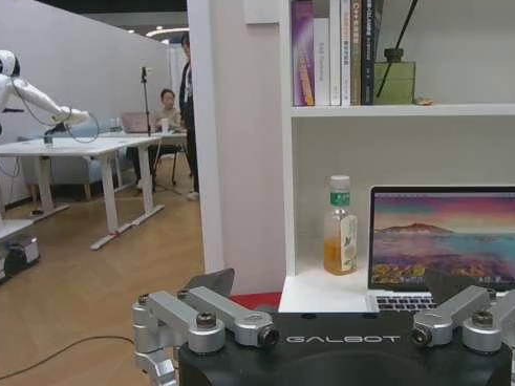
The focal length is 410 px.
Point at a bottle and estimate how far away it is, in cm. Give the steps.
Position in the image: (341, 222)
Endpoints: (340, 175), (340, 274)
Size in the image = 274 - 175 = 99 px
Real size ≈ 20.3 cm
Distance = focal length × real size / size in the image = 410 × 20.3 / 99 = 84.1 cm
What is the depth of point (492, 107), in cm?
76.6
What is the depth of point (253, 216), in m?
1.09
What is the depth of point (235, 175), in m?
1.07
